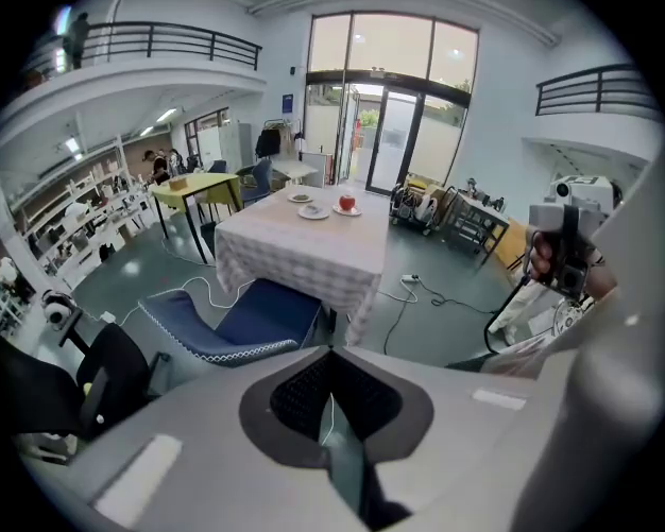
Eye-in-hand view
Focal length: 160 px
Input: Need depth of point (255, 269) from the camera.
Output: Its depth is about 77.5 cm.
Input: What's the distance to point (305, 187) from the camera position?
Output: Depth: 108.3 cm.
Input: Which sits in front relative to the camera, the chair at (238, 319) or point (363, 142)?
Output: That would be the chair at (238, 319).
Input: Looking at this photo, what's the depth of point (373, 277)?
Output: 50.0 cm from the camera.
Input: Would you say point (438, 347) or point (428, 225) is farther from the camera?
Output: Point (428, 225) is the more distant one.
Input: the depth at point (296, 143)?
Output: 332.7 cm.
